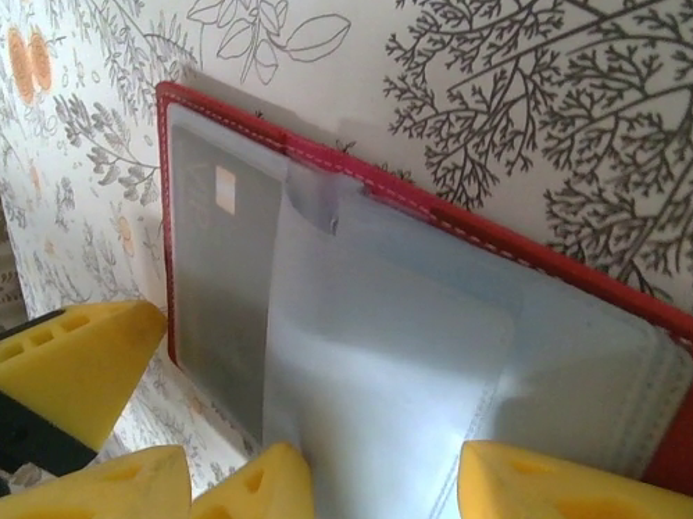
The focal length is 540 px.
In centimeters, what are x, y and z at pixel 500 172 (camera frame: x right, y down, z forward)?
(2.5, -1.4, 9.0)

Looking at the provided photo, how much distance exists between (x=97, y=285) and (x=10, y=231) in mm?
209

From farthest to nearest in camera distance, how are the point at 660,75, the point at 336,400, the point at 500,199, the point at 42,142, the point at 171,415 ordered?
the point at 42,142 > the point at 171,415 > the point at 336,400 > the point at 500,199 > the point at 660,75

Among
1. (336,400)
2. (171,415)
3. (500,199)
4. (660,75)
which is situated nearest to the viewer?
(660,75)

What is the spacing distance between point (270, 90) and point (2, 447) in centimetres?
16.0

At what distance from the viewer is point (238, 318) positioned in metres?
0.16

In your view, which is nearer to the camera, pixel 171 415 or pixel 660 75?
pixel 660 75

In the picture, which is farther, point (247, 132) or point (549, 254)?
point (247, 132)

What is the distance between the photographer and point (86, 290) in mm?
297

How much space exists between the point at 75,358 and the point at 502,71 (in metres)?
0.17

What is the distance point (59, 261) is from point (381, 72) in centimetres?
29.4

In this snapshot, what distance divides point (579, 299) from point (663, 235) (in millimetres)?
14

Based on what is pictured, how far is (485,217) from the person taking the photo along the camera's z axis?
0.308ft

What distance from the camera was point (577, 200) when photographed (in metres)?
0.08

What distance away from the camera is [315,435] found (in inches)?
5.20

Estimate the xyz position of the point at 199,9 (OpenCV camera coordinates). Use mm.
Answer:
(-39, -67, 142)

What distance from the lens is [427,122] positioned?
9.8cm

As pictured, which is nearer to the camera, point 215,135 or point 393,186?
point 393,186

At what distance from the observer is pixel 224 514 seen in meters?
0.12

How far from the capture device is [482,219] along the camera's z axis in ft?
0.31

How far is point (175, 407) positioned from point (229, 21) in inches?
6.61

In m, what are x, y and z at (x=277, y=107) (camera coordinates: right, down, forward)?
(-0.017, -0.036, 0.128)

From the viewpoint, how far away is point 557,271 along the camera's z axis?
0.09 meters
